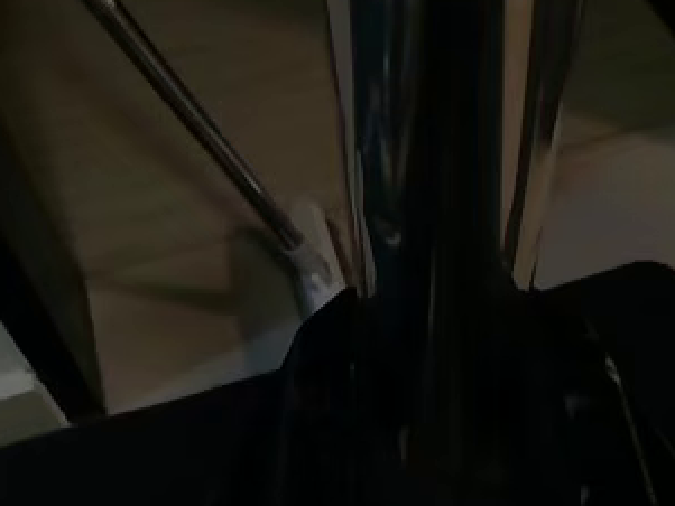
measured depth of the spot at (x=182, y=193) = 951 mm
range to the spot at (x=93, y=305) = 872 mm
depth reading for the spot at (x=637, y=171) = 964 mm
the spot at (x=319, y=225) camera depth = 829 mm
the spot at (x=59, y=191) depth value = 955 mm
distance from camera to the spot at (x=653, y=298) = 864 mm
the spot at (x=86, y=361) distance from lens = 788 mm
the spot at (x=93, y=305)–the spot at (x=59, y=191) distance = 153 mm
